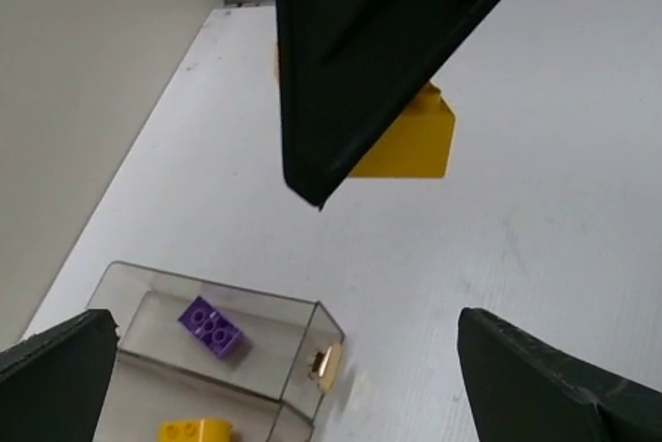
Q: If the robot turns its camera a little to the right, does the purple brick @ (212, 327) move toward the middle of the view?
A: no
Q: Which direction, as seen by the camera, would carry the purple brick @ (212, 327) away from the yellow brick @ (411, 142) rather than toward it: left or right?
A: left
